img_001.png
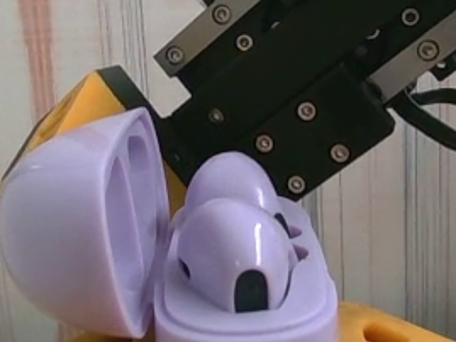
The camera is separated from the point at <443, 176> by 0.74 meters.
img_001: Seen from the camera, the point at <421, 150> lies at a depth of 0.74 meters.
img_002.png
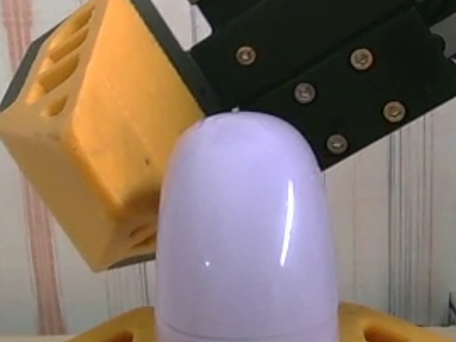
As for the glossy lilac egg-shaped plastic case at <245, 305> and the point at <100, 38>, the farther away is the point at <100, 38>.
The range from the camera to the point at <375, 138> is 0.16 meters.
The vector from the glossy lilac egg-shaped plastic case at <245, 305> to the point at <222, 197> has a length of 0.01 meters.
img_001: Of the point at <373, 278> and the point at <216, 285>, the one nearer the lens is the point at <216, 285>.
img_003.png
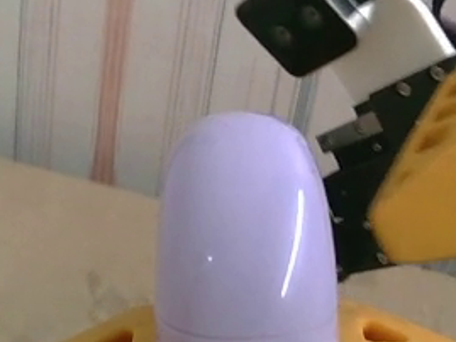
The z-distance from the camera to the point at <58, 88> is 0.80 meters.
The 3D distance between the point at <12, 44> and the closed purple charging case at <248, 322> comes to 0.79 meters.
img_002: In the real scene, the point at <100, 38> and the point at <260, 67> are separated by 0.06 meters, point to point.
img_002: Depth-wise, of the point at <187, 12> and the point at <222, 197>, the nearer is the point at <222, 197>.
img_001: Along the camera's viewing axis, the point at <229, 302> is 0.07 meters out.
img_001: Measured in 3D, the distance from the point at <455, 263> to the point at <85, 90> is 0.68 meters.
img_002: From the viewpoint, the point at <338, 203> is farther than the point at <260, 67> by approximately 0.60 meters.
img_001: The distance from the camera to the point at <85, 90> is 0.17 meters.
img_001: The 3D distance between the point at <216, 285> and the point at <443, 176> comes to 0.71 meters.
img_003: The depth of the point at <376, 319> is 0.08 meters.
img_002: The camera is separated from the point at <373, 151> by 0.74 meters.
